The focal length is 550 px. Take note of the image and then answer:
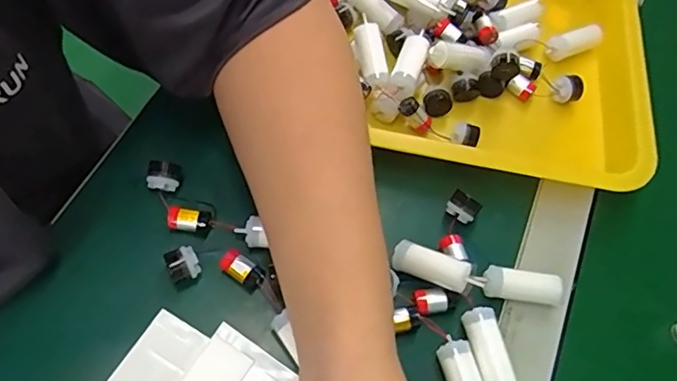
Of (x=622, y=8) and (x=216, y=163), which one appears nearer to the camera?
(x=216, y=163)

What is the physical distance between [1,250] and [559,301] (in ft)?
1.107

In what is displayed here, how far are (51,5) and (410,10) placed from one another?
0.274 metres

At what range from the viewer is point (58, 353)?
332 mm

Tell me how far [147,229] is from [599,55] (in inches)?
15.39

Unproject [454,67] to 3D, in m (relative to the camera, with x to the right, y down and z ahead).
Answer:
(0.091, -0.096, 0.429)

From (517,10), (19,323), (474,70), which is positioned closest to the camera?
(19,323)

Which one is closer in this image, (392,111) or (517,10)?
(392,111)

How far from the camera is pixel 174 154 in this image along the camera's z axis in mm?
379

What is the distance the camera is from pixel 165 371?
33.1cm

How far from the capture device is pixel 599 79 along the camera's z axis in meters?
0.454

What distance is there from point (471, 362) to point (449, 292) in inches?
1.73

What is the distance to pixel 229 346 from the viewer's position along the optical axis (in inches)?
13.19

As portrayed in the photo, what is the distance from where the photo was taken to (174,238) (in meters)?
0.367

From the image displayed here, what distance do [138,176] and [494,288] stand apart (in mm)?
251

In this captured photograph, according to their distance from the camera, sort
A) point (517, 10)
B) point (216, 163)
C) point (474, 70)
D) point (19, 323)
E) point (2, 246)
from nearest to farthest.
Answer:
point (2, 246)
point (19, 323)
point (216, 163)
point (474, 70)
point (517, 10)

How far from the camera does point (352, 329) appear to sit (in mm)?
264

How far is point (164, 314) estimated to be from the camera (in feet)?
1.115

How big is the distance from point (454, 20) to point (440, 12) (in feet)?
0.049

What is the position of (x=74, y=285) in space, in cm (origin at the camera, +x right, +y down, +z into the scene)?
(-16.5, 5.9, 34.1)

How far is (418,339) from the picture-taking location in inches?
13.72

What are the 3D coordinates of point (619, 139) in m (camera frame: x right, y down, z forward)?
(0.211, -0.038, 0.411)

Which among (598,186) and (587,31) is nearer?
(598,186)
